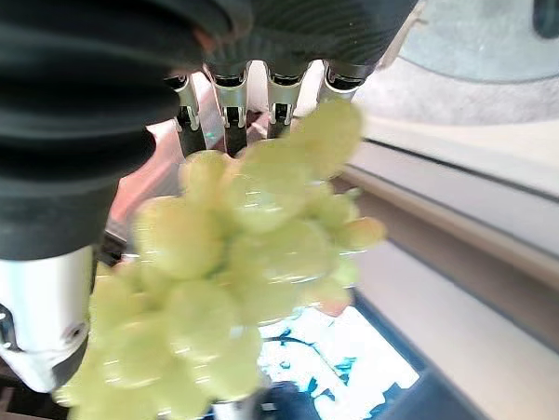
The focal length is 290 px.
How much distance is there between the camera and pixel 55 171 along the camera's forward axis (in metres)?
0.048

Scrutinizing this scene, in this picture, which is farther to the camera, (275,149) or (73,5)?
(275,149)

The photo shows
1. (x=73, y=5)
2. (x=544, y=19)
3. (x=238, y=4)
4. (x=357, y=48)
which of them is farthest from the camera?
(x=544, y=19)

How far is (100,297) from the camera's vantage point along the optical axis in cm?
10.6

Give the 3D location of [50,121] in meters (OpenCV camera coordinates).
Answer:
(-0.036, -0.014, 0.045)

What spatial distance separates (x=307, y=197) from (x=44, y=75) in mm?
79

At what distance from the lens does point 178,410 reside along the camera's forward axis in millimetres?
101

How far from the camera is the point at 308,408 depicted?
206 millimetres

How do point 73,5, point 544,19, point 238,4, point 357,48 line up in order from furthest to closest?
point 544,19
point 357,48
point 238,4
point 73,5

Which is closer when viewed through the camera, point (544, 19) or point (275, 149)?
point (275, 149)

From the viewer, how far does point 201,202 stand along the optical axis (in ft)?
0.322

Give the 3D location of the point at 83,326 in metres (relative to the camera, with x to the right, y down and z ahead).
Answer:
(-0.058, 0.034, 0.083)

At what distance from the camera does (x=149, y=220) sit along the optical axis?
0.315ft

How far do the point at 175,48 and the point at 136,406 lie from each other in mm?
112

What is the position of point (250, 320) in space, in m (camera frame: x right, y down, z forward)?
(-0.010, 0.038, 0.099)

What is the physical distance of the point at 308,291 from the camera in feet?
0.355

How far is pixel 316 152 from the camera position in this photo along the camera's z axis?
0.098m

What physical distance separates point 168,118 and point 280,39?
0.129 ft

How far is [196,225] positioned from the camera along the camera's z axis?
9.6 cm

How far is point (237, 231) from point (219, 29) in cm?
5.8

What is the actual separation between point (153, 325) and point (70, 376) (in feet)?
0.119

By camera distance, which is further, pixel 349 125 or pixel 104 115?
pixel 349 125
